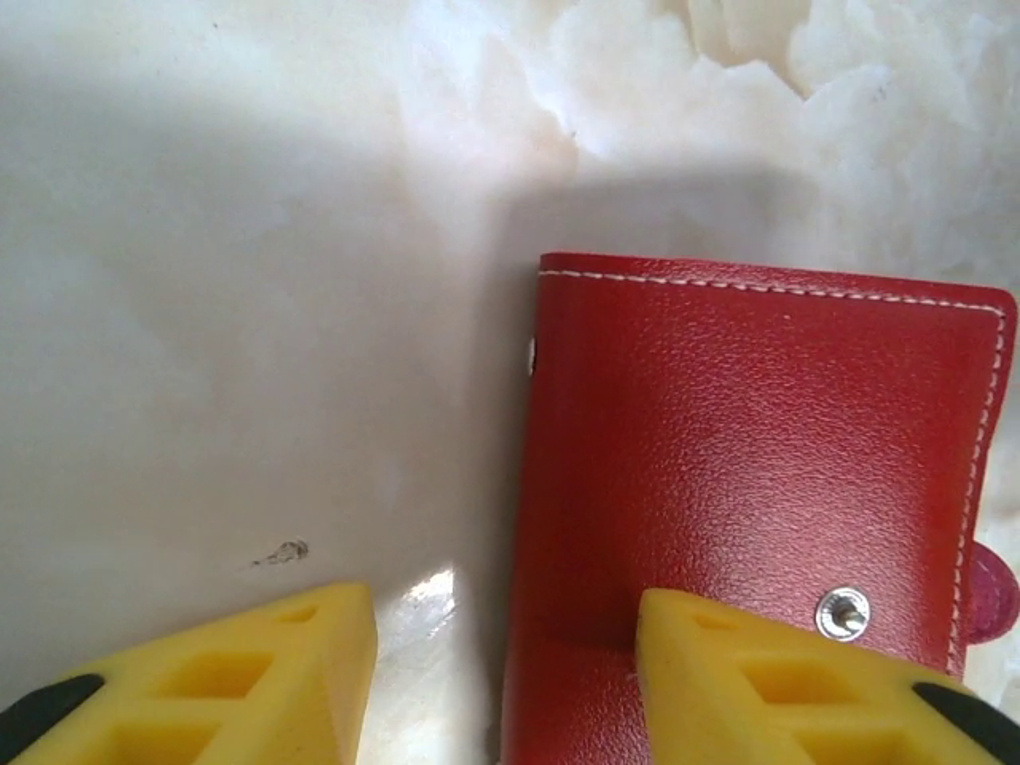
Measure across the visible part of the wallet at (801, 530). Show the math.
Physical size ≈ 7.5 cm
Endpoints: (520, 505), (974, 546)
Size in pixels = √((974 − 520)² + (546 − 505)²) = 456 px
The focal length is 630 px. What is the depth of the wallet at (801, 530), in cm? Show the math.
Distance from the camera = focal length × physical size ÷ size in pixels = 630 × 7.5 ÷ 456 = 10.4 cm
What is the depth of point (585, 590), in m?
0.095
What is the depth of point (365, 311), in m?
0.088
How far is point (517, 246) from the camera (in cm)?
9.9
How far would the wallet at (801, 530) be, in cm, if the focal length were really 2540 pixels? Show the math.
Distance from the camera = focal length × physical size ÷ size in pixels = 2540 × 7.5 ÷ 456 = 41.8 cm
